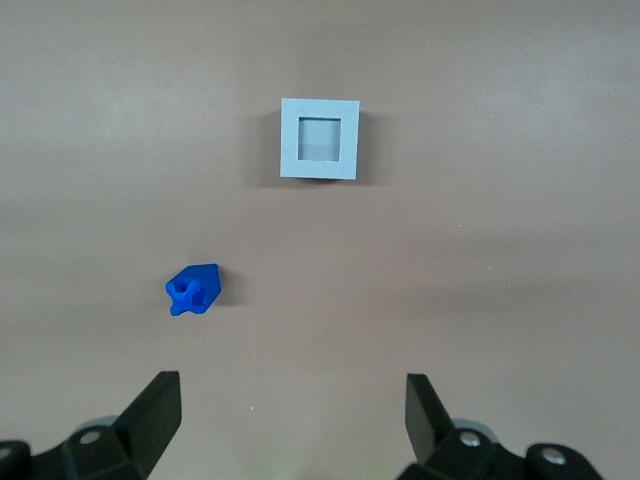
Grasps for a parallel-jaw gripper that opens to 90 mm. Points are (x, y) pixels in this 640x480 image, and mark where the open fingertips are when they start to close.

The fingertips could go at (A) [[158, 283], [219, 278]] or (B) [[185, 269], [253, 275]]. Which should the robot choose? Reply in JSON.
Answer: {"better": "A", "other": "slips"}

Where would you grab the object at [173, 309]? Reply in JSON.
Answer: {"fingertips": [[167, 275], [213, 309]]}

